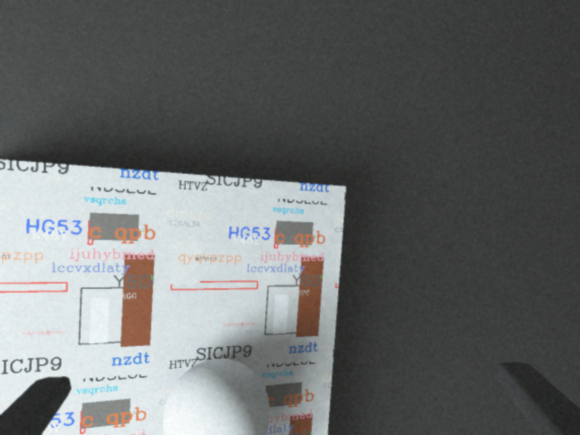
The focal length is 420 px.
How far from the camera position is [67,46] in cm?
14.8

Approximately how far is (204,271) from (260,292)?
22mm

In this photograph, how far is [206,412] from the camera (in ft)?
0.386

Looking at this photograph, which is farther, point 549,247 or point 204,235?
point 549,247

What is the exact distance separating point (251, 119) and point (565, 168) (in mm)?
182

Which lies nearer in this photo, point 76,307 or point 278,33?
point 76,307

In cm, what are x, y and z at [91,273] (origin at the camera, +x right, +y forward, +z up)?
(-6.3, 13.2, -1.8)

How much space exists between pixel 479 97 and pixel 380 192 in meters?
0.074

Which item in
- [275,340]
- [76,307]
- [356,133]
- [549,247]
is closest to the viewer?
[76,307]

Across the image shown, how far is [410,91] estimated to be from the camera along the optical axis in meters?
0.196

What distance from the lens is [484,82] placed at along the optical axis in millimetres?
210

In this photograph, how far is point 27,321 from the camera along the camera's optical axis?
0.418ft

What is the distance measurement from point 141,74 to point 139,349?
3.92 inches

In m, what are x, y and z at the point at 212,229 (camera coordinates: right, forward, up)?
(-0.027, 0.144, -0.004)

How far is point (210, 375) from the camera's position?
4.92 inches

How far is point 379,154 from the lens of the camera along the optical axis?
0.633 ft

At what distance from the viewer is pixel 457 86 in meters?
0.205

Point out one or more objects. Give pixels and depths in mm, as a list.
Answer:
- book (165, 290): 140 mm
